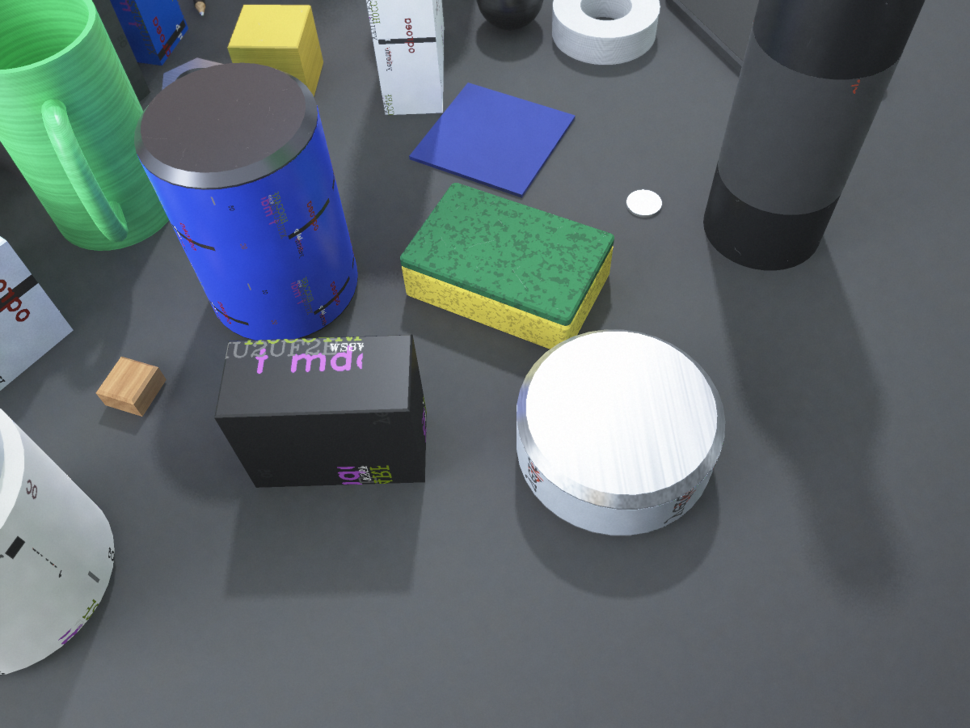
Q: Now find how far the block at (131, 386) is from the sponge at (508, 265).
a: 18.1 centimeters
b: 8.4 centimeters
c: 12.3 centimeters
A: a
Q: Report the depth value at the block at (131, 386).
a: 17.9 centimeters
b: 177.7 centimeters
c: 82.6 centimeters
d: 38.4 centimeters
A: d
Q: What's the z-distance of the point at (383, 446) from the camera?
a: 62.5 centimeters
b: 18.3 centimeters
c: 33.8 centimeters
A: c
